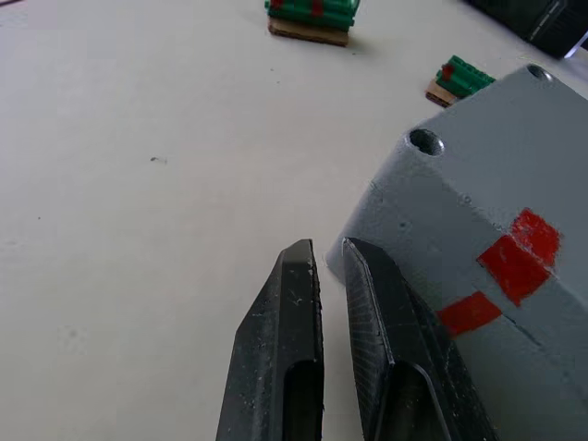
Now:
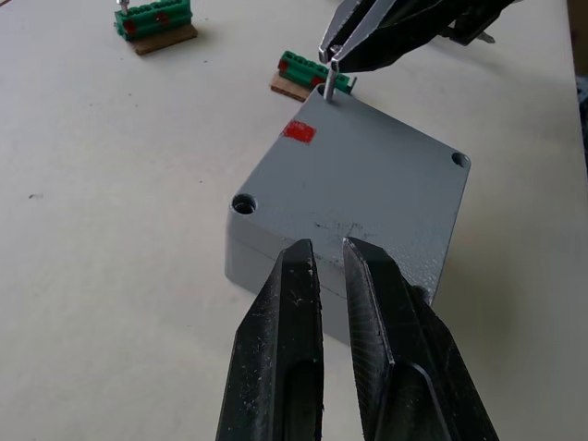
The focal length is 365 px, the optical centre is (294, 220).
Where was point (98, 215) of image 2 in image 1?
[227, 198]
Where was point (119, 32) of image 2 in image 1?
[265, 6]
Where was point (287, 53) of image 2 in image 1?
[454, 58]
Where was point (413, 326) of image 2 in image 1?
on the gripper
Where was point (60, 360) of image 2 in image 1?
[162, 382]
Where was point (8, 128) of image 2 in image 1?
[139, 82]
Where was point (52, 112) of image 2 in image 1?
[187, 74]
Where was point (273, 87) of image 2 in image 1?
[429, 94]
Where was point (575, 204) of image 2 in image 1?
out of view
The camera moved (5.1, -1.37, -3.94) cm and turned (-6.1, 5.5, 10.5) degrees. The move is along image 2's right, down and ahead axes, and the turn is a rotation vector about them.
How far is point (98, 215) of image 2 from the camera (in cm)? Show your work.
Match in image 1: (227, 198)
Lens distortion: small
With the camera's turn undone = (227, 198) rotated by (6.1, -5.5, -10.5) degrees = (183, 174)
Parallax in x = 183 − 98 = 85 px
Pixels from centre = 183 − 294 = -111 px
Depth = (focal length × move right − pixels from centre × move ahead) ÷ parallax = (365 × 5.1 − (-111) × (-3.94)) ÷ 85 = (1861.5 − 437.34) ÷ 85 = 1424.16 ÷ 85 = 16.8 cm
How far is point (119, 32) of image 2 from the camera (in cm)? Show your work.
Match in image 1: (265, 6)
Lens distortion: small
With the camera's turn undone = (265, 6) rotated by (6.1, -5.5, -10.5) degrees = (180, -41)
Parallax in y = -41 − 32 = -73 px
Pixels from centre = -41 − 220 = -261 px
Depth = (focal length × move down − pixels from centre × move ahead) ÷ parallax = (365 × (-1.37) − (-261) × (-3.94)) ÷ (-73) = (-500.05 − 1028.34) ÷ (-73) = -1528.39 ÷ (-73) = 20.9 cm
